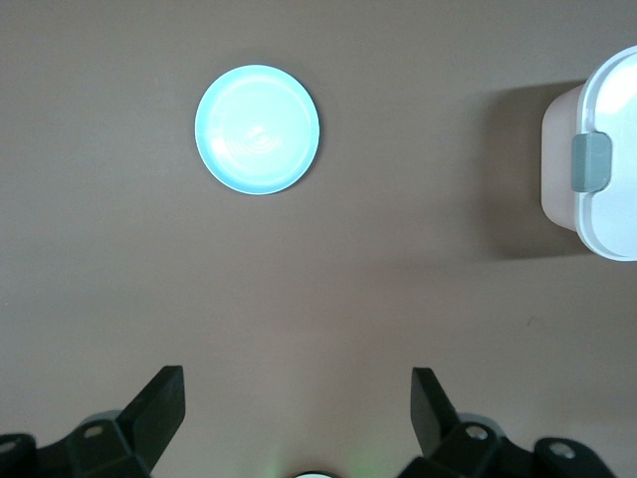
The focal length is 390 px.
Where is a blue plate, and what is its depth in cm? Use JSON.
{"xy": [257, 129], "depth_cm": 58.1}
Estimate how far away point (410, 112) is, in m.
0.57
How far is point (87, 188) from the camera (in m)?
0.61
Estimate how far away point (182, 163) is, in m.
0.60
